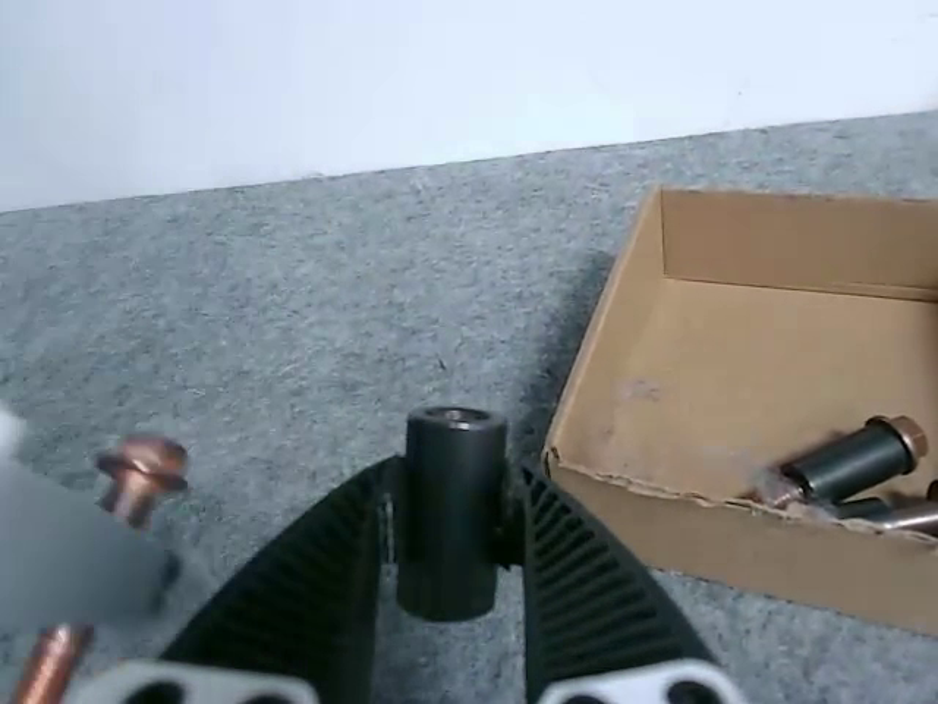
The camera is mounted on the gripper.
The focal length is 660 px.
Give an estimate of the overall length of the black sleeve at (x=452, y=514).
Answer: Roughly 3.9 cm at its longest.
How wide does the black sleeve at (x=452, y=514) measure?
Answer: Approximately 2.0 cm.
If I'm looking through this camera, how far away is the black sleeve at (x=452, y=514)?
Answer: Maybe 11.9 cm.
